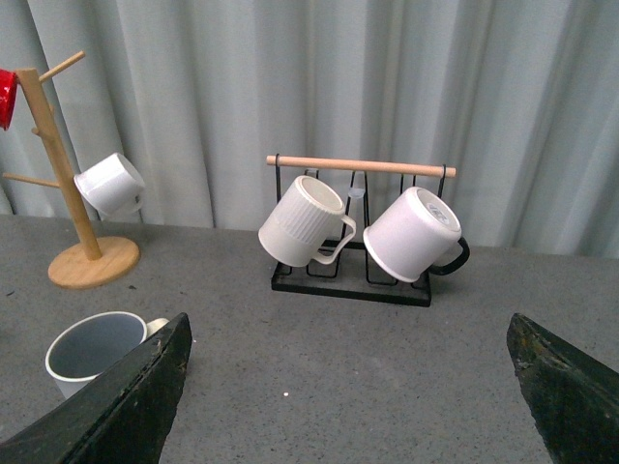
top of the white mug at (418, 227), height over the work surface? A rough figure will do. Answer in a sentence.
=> It reaches 161mm.
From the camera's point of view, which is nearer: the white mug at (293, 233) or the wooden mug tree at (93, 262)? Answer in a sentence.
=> The white mug is nearer.
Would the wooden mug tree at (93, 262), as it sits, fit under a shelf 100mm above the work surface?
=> No.
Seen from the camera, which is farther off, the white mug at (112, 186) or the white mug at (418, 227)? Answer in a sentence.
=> The white mug at (112, 186) is more distant.
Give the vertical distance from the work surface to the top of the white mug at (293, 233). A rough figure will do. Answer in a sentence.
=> It reaches 161mm.
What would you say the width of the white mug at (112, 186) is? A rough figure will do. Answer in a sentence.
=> I'd say 78mm.
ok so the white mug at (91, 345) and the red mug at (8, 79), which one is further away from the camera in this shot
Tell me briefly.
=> The red mug.
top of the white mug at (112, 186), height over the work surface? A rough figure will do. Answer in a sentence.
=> It reaches 167mm.
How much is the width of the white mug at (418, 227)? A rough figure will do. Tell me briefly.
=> 109mm
